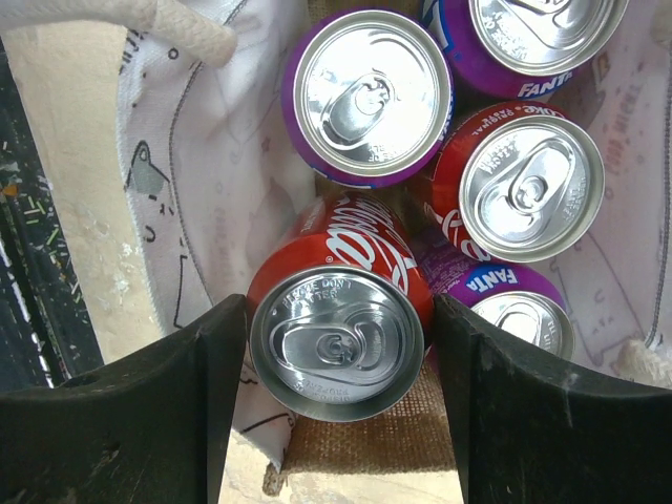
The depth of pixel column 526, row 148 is 5.8 inches.
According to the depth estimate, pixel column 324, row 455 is 6.0 inches from the camera.
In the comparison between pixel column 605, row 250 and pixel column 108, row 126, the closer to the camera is pixel column 605, row 250.
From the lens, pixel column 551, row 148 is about 5.8 inches away.
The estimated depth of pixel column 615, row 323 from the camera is 6.4 inches.
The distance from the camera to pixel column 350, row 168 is 5.8 inches.
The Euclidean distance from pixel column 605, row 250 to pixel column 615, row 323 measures 1.2 inches.
